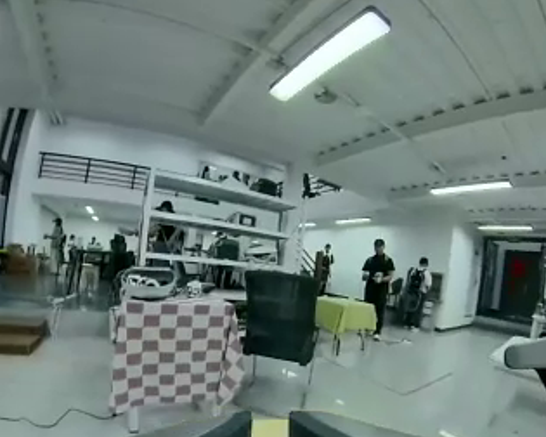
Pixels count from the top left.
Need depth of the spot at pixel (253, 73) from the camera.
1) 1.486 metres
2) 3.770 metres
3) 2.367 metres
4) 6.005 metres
3)
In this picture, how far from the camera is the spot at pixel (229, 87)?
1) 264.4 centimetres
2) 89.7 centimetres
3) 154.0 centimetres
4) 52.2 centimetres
1)
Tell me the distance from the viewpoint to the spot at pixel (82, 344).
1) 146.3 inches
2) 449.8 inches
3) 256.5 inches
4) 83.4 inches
4)
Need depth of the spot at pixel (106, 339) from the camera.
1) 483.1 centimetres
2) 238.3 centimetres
2)
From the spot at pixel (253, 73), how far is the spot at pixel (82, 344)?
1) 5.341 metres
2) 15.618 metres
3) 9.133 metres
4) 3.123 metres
4)
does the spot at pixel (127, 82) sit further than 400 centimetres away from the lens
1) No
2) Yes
1)
